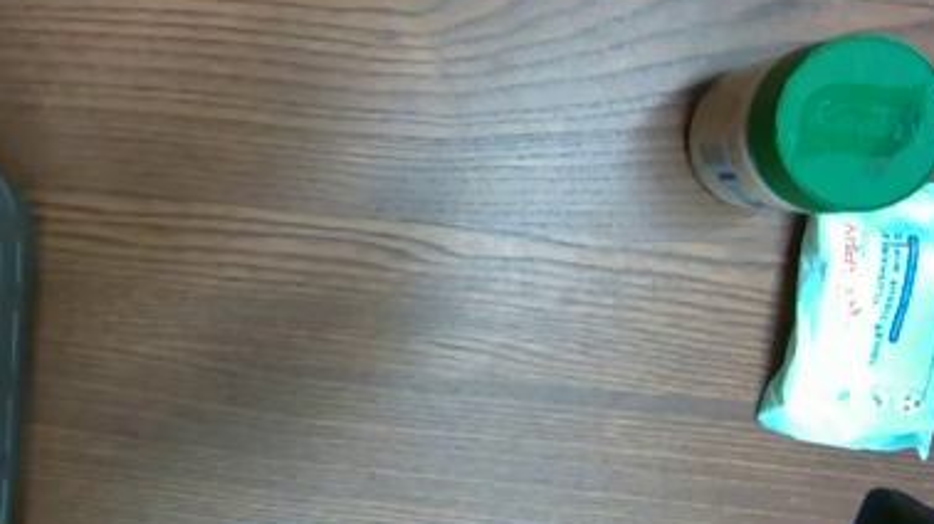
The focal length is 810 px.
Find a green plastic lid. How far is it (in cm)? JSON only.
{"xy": [851, 112], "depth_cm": 29.1}
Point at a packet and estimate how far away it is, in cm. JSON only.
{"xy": [888, 260], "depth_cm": 35.3}
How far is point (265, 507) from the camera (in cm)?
39.0
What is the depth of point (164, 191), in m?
0.379
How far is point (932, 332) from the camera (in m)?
0.358
